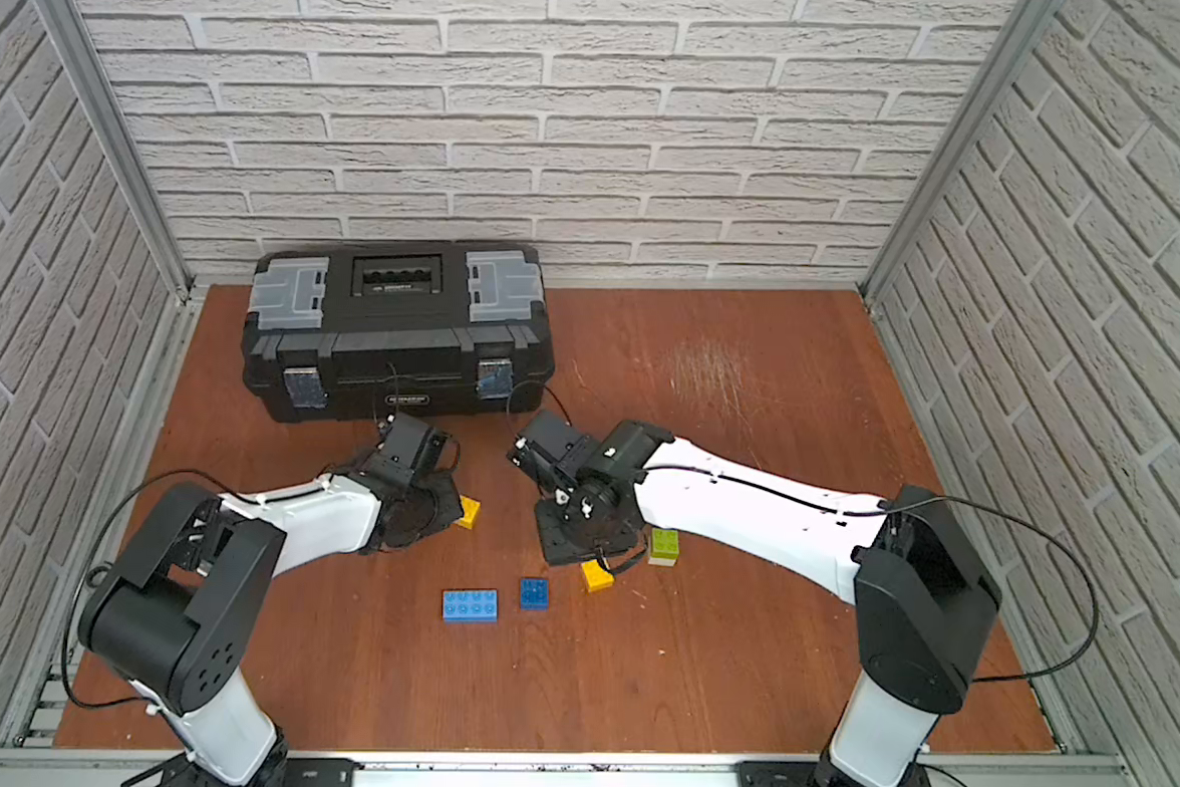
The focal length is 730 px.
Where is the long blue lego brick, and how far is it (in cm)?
(461, 606), 87.2 cm
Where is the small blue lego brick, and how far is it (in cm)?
(535, 593), 87.7 cm
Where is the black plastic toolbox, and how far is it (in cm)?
(331, 331), 92.4 cm
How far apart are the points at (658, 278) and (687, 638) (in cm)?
62.4
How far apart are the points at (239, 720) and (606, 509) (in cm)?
34.7
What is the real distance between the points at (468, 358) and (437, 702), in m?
0.405
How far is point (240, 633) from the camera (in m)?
0.489
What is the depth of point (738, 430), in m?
1.051
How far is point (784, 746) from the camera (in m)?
0.795
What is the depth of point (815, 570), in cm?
50.7
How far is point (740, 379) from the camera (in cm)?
111.2
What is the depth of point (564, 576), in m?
0.914
